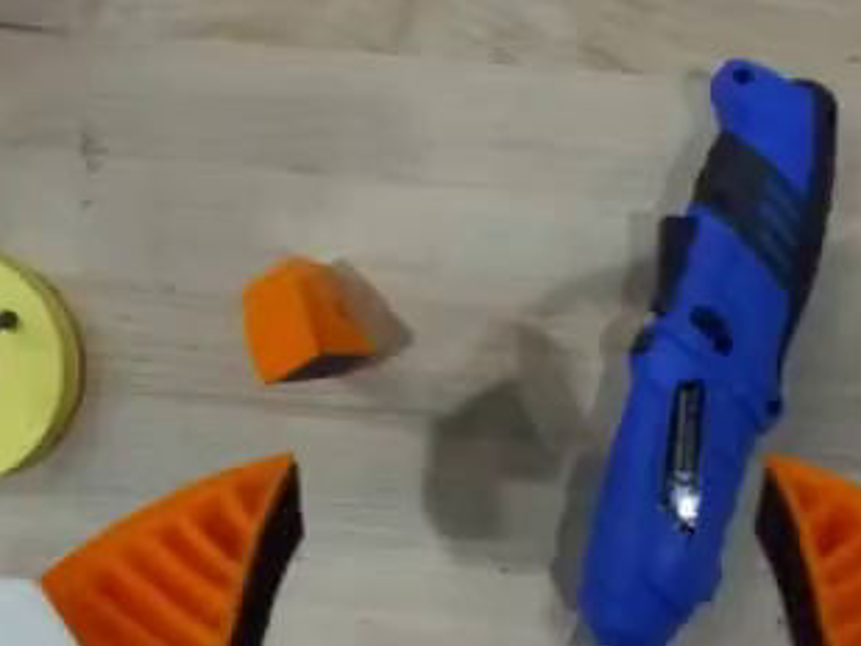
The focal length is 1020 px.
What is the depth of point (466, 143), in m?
0.381
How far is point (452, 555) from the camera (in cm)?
39.4
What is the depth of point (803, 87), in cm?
33.8
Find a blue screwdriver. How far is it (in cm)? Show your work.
Location: (745, 238)
Endpoints: (630, 374), (782, 411)
Span in pixels = √((782 − 630)² + (411 − 374)²) = 156 px
Physical span ≈ 5.5 cm
Distance = focal length × physical span / span in pixels = 1020 × 5.5 / 156 = 36.0 cm
